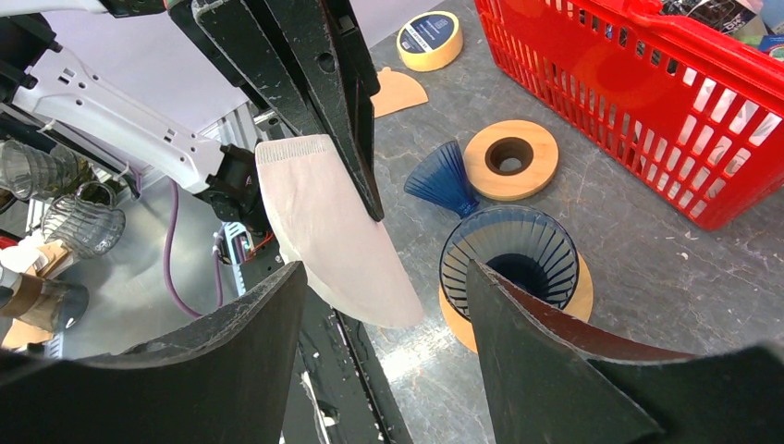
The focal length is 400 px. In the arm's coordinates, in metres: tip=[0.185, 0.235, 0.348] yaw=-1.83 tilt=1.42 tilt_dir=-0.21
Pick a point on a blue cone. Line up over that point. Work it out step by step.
Blue cone: pixel (436, 182)
Going straight down, the gripper lands at: (488, 389)
Offset right in the image ≈ -0.026 m
Offset up in the image ≈ 0.232 m
Image right, in the arm's axes = (cos(yaw), sin(yaw)) = (cos(-1.83), sin(-1.83)) = (-0.256, -0.967)
Image up, in the arm's axes = (-sin(yaw), cos(yaw)) = (0.967, -0.256)
Move = offset right · image right + offset up · image up = -0.026 · (-0.256, -0.967) + 0.232 · (0.967, -0.256) = (0.231, -0.034) m
Goal = tip + move = (0.185, 0.235) + (0.231, -0.034) = (0.416, 0.201) m
Length of the move = √(0.231² + (-0.034)²) = 0.233 m
Lined up before the move (within 0.02 m)? 0.233 ≥ 0.02, so no
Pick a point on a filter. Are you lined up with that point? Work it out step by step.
Filter: pixel (508, 236)
Going straight down, the gripper lands at: (488, 389)
Offset right in the image ≈ 0.046 m
Offset up in the image ≈ 0.091 m
Image right, in the arm's axes = (cos(yaw), sin(yaw)) = (cos(-1.83), sin(-1.83)) = (-0.256, -0.967)
Image up, in the arm's axes = (-sin(yaw), cos(yaw)) = (0.967, -0.256)
Move = offset right · image right + offset up · image up = 0.046 · (-0.256, -0.967) + 0.091 · (0.967, -0.256) = (0.076, -0.068) m
Goal = tip + move = (0.185, 0.235) + (0.076, -0.068) = (0.261, 0.167) m
Length of the move = √(0.076² + (-0.068)²) = 0.102 m
Lined up (within 0.02 m)? 0.102 ≥ 0.02, so no
